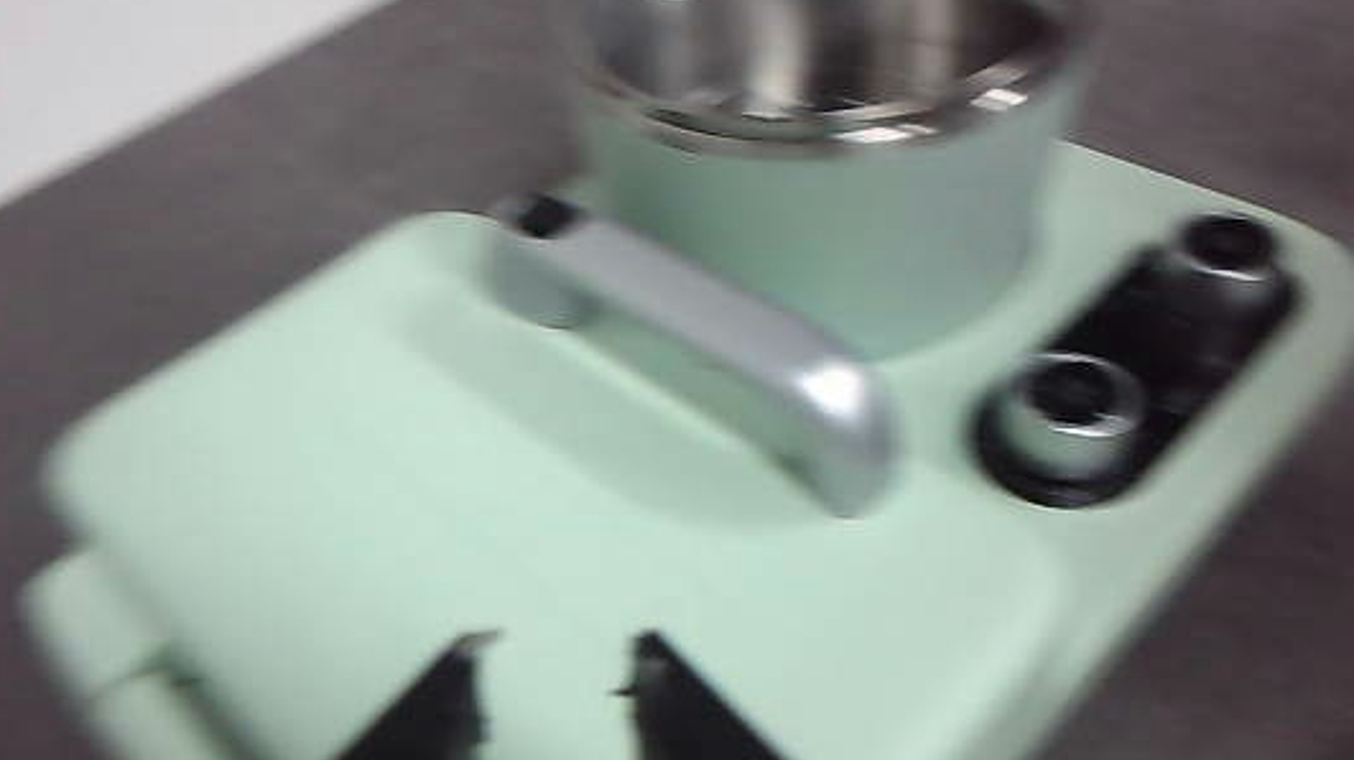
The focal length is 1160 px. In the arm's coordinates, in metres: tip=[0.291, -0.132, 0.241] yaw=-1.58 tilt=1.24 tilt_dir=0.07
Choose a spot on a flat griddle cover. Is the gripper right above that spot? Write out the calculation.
Flat griddle cover: at (488, 521)
Going straight down, the gripper lands: below the picture
Gap right in the picture: about -0.045 m
Gap up in the picture: about 0.139 m
Picture right, in the arm's axes = (cos(yaw), sin(yaw)) = (cos(-1.58), sin(-1.58)) = (-0.009, -1.000)
Picture up, in the arm's axes = (-sin(yaw), cos(yaw)) = (1.000, -0.009)
Move = gap right * picture right + gap up * picture up = -0.045 * (-0.009, -1.000) + 0.139 * (1.000, -0.009) = (0.139, 0.044) m
Goal = tip + move = (0.291, -0.132) + (0.139, 0.044) = (0.430, -0.088) m
Distance to move = sqrt(0.139^2 + 0.044^2) = 0.146 m
Lined up (within 0.02 m)? 0.146 >= 0.02, so no
